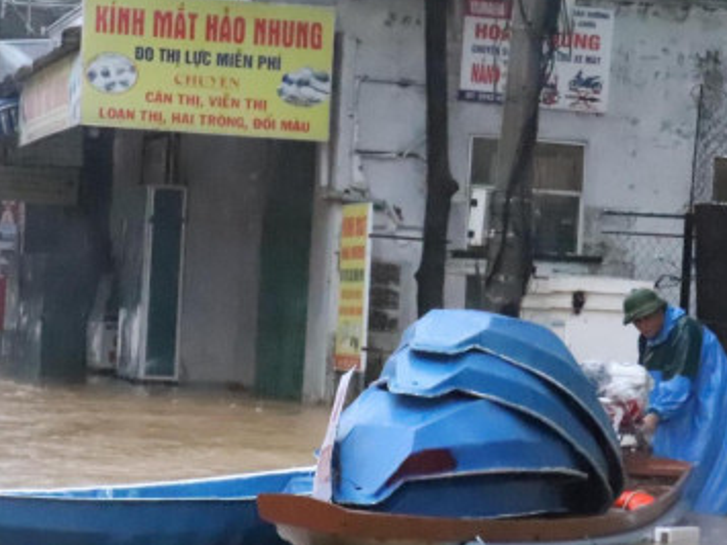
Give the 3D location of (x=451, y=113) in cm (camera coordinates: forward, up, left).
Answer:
(2072, 175, -97)

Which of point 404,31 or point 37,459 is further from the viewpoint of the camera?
point 404,31

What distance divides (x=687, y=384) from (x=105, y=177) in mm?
17365

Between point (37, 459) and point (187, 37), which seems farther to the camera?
point (187, 37)

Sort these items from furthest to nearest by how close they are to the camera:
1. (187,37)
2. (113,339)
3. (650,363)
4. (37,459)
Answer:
(113,339) > (187,37) > (37,459) > (650,363)

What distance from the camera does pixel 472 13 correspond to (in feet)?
67.7

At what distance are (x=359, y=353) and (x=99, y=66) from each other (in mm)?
3972

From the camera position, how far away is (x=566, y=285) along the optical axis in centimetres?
1638

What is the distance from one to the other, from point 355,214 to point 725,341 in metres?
5.24

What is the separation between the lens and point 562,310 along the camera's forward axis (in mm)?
16406

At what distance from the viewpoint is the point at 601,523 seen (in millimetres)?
9523

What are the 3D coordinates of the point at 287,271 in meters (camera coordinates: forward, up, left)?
(22.48, 0.01, 0.90)

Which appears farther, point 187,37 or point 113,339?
point 113,339

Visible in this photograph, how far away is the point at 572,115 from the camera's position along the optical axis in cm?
2081

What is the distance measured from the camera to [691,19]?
69.4 feet

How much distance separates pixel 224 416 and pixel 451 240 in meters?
3.39

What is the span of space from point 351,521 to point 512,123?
17.9 ft

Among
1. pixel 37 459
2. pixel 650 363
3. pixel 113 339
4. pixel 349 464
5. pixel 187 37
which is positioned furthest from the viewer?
pixel 113 339

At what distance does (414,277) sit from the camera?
66.8 feet

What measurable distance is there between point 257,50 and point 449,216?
9.12 ft

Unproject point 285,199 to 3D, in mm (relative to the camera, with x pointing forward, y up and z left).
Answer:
(22723, 875, 935)

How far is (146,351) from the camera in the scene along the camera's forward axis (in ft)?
77.4

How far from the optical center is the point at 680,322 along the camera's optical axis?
11631 millimetres
